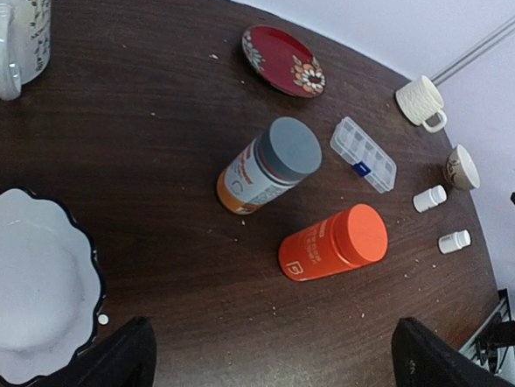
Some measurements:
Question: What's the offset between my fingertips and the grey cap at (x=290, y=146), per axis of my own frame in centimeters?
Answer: 1.2 cm right, 2.1 cm up and 15.6 cm forward.

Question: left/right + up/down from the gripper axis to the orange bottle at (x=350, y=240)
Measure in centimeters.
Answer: The gripper should go 6.0 cm right and 4.6 cm down.

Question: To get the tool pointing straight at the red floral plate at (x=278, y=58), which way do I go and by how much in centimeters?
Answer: Go 0.5 cm right and 9.0 cm up.

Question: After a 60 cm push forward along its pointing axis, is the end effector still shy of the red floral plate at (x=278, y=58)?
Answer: no

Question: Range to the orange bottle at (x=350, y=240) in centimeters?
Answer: Around 22.6 cm.

